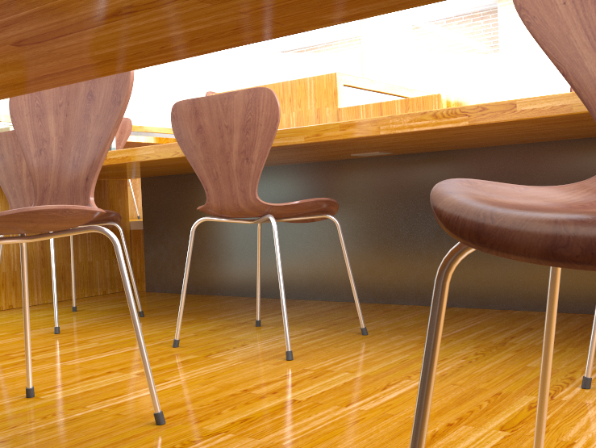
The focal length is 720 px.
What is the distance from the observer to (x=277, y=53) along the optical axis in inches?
340

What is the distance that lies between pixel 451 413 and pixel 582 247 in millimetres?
876

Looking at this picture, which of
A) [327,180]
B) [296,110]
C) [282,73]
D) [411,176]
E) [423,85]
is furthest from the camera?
[282,73]

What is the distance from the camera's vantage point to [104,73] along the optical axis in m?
0.88

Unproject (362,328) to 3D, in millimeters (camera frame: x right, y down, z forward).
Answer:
(188, 304, 2080)

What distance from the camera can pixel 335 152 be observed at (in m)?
2.40

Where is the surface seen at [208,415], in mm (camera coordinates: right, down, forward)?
(-168, 358, 1353)

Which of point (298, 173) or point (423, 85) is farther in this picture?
point (423, 85)

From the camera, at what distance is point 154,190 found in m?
3.44

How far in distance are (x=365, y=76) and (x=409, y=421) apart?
4.79m

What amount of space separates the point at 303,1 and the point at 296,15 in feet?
0.15

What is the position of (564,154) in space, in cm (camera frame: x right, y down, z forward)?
(86, -22, 227)

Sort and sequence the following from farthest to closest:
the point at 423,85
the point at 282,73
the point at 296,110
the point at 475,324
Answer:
the point at 282,73 > the point at 423,85 > the point at 296,110 > the point at 475,324

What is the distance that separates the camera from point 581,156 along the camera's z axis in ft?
7.35

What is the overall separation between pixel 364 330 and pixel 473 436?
0.93 m

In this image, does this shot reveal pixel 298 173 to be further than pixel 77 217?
Yes

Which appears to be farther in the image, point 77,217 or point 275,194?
point 275,194

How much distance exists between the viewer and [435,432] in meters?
1.19

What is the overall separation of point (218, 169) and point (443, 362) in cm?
77

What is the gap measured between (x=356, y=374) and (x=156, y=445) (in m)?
0.56

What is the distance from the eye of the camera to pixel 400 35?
5.66 metres

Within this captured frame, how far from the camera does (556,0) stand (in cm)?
79

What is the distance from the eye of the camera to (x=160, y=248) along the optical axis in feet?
11.3
